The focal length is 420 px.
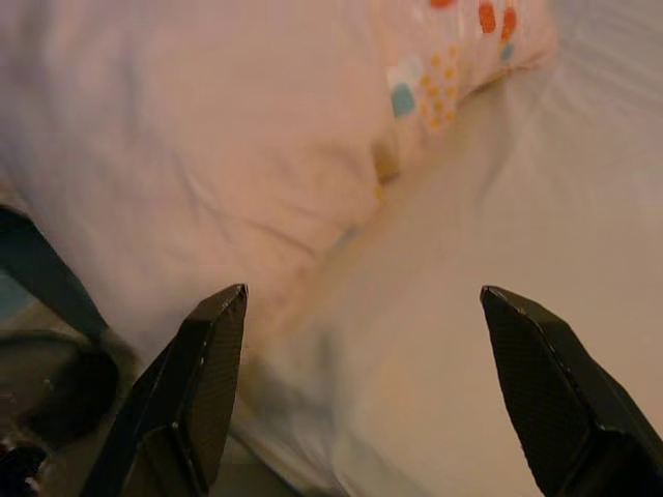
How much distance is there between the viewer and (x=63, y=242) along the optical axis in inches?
8.50

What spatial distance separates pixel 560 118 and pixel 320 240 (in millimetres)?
309

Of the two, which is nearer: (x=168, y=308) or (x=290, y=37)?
(x=168, y=308)

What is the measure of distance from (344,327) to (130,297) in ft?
0.390

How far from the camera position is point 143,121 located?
22.0 centimetres

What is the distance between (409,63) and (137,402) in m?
0.275

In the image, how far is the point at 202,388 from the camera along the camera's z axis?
77 mm

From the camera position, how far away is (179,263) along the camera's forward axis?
202 mm

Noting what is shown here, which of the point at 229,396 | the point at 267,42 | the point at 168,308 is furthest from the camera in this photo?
the point at 267,42

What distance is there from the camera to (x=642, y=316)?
0.281 m

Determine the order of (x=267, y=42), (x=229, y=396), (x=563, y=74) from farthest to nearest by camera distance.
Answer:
1. (x=563, y=74)
2. (x=267, y=42)
3. (x=229, y=396)

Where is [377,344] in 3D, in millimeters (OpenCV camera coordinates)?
(28, 59, 253)

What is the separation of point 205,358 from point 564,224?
1.046 ft

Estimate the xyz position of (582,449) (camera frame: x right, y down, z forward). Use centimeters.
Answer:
(4.2, 3.4, 7.0)

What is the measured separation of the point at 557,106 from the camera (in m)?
0.425

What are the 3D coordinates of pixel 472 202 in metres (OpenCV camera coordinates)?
(0.112, -0.033, 0.335)

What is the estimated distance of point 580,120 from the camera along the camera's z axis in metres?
0.408

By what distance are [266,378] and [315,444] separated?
0.047 m

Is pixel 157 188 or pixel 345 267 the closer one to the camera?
pixel 157 188

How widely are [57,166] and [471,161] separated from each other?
0.981 ft

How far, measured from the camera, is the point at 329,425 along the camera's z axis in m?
0.234

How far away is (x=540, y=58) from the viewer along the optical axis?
1.477 ft
